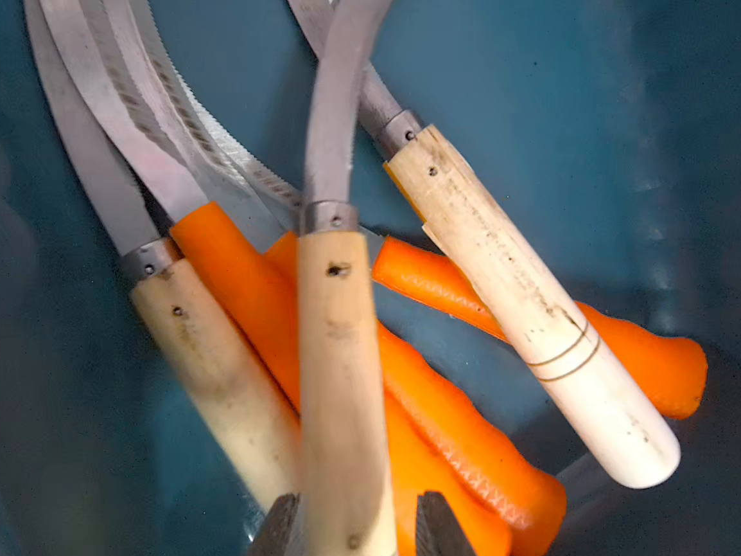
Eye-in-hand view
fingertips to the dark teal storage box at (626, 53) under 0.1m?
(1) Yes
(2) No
2
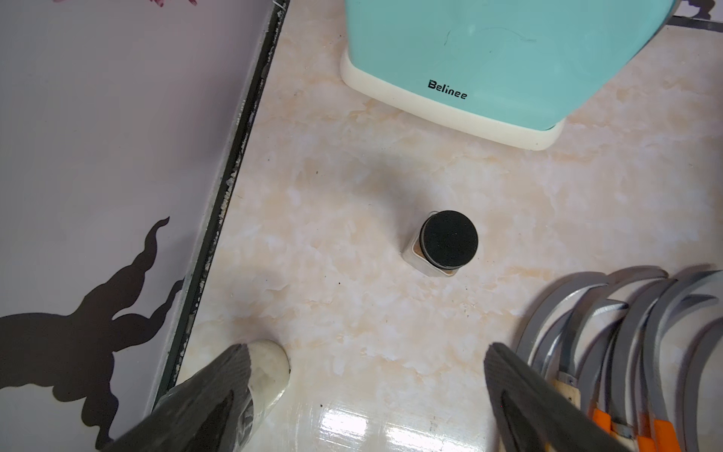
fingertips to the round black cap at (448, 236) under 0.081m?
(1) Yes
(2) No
2
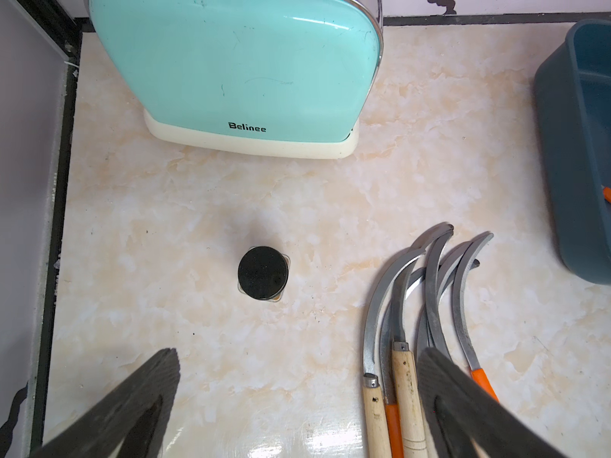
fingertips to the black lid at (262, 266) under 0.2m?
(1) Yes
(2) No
1
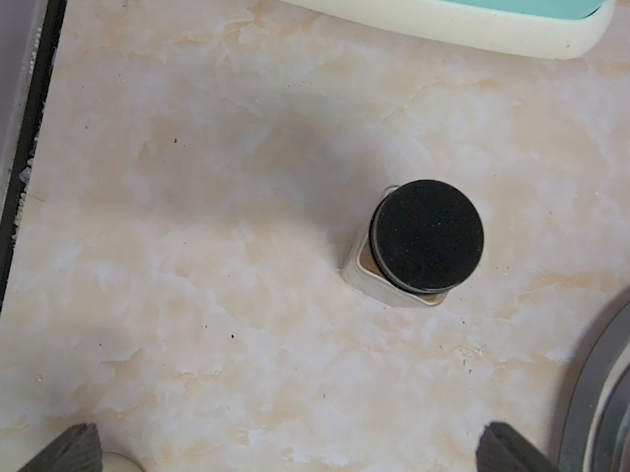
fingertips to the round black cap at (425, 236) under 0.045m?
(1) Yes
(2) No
2
